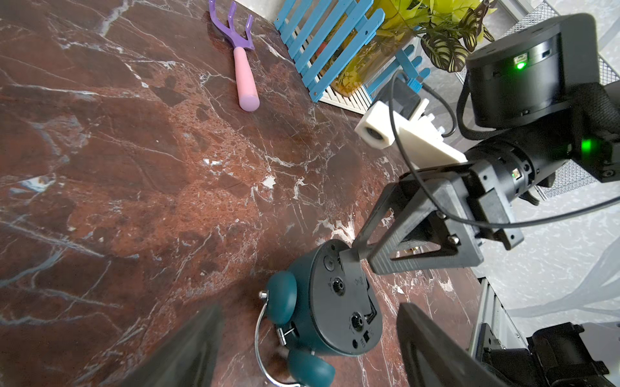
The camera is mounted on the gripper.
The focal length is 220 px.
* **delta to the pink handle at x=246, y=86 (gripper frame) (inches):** left: 3.1, then up: 3.0, then forward: 9.5
